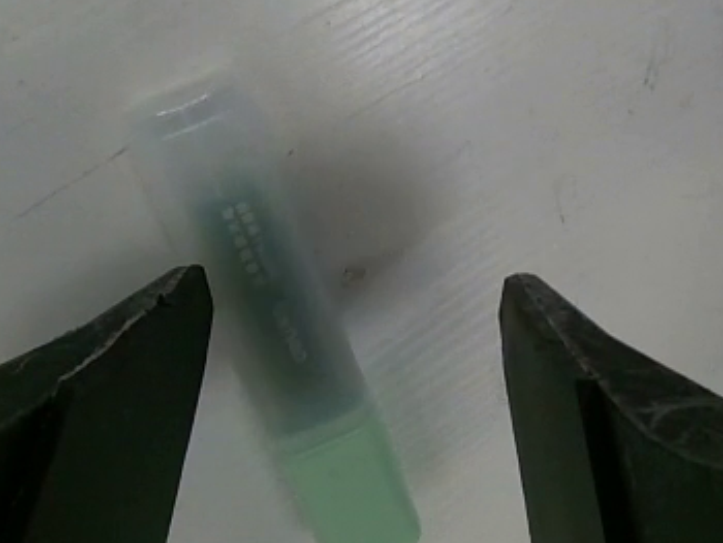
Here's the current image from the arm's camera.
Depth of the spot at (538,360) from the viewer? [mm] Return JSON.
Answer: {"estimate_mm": 114}
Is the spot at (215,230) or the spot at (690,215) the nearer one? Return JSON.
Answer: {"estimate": "spot at (215,230)"}
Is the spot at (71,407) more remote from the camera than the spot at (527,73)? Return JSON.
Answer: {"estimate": false}
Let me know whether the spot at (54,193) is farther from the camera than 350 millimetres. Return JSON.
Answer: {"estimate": false}
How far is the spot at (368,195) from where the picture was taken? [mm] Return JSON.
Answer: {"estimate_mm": 169}
